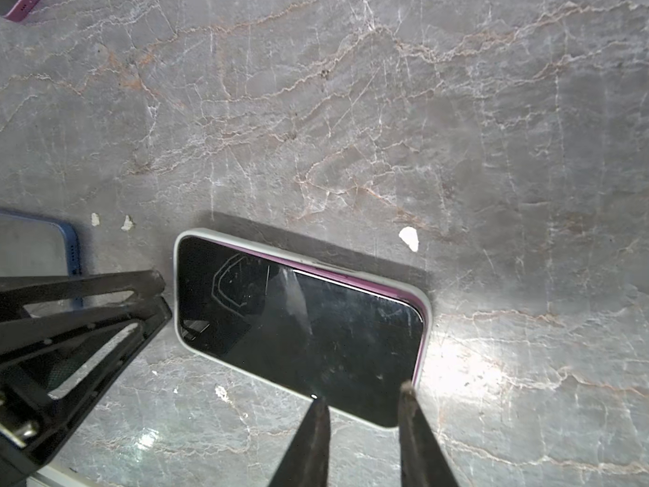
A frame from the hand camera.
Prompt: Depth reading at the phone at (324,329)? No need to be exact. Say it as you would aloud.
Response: seven inches

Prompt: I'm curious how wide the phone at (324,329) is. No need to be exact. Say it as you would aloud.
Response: three inches

